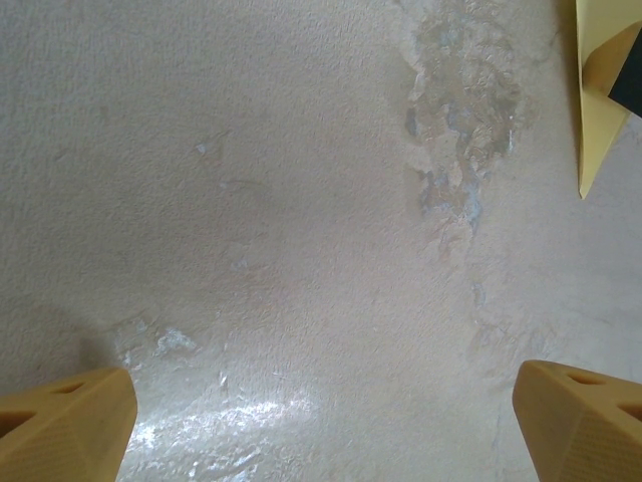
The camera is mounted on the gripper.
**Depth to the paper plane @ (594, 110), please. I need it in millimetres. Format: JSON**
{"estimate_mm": 223}

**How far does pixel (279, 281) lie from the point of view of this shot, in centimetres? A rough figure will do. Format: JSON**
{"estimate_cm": 13}

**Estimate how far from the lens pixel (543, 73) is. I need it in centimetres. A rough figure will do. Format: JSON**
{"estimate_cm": 21}

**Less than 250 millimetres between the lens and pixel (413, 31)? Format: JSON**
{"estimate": true}

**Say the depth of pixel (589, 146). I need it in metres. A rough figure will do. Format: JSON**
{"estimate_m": 0.23}

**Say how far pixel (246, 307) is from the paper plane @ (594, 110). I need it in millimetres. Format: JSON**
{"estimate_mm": 229}

